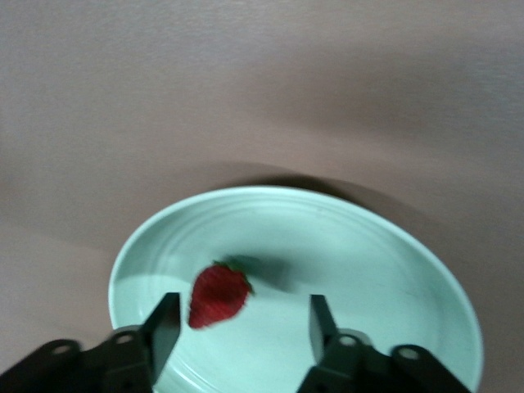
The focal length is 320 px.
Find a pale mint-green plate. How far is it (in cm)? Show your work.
Pixel: (304, 241)
Opposite edges: (109, 289), (463, 289)
Size in pixels = 463 - 109 = 354 px
Real size ~ 17.5 cm
Distance from the camera = focal length * real size / size in pixels = 320 * 17.5 / 354 = 15.8 cm
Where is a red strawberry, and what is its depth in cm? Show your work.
Pixel: (223, 288)
Opposite edges: (188, 323), (241, 270)
Size in pixels = sqrt((241 - 188)**2 + (323 - 270)**2) = 75 px
Real size ~ 3.6 cm
Distance from the camera = focal length * real size / size in pixels = 320 * 3.6 / 75 = 15.4 cm
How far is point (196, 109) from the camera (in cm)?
15.1
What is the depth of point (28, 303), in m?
0.243
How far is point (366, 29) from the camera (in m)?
0.124
